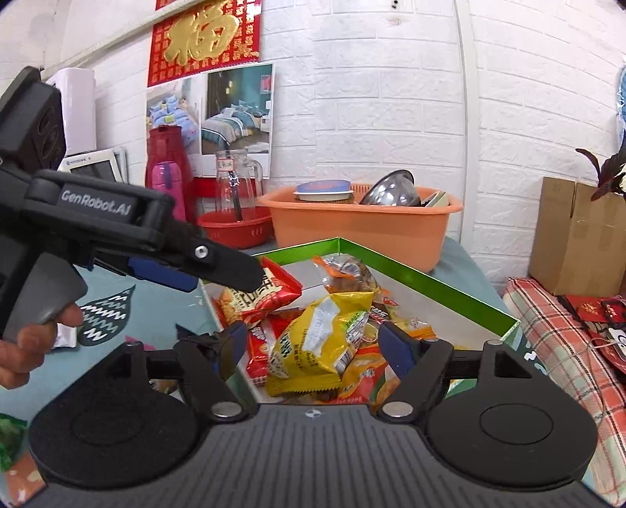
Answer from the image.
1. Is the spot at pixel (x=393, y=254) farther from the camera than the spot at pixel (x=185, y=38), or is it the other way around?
The spot at pixel (x=185, y=38).
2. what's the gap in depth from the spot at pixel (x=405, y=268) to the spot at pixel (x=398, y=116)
About 0.24 m.
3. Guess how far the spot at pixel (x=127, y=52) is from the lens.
About 0.58 m.
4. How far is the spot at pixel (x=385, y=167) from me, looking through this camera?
About 0.59 m.
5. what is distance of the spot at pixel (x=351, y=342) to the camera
About 0.19 m.
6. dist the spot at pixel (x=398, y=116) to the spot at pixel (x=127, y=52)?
About 0.81 m.
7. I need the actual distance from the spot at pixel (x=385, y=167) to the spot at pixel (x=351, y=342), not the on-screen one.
About 0.48 m.
